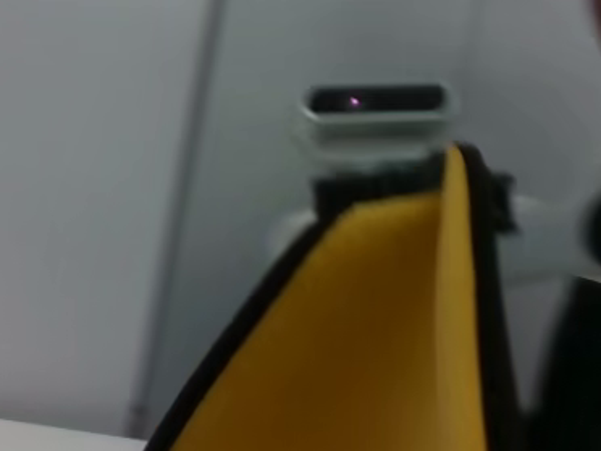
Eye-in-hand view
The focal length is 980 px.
> the depth at the spot at (508, 155)?
1602mm
> What's the distance from my viewpoint to the spot at (149, 340)?
914mm
> which one is more distant the spot at (584, 408) or the spot at (76, 314)
the spot at (584, 408)
> What distance separates the spot at (183, 91) from the camera?
894mm
> Does the spot at (8, 104) or the spot at (323, 13) sit farther from the camera?
the spot at (323, 13)
> Can you measure the spot at (183, 91) to the spot at (584, 408)?
583mm
> Can you estimate how far the spot at (149, 340) is from the spot at (323, 13)?
758mm
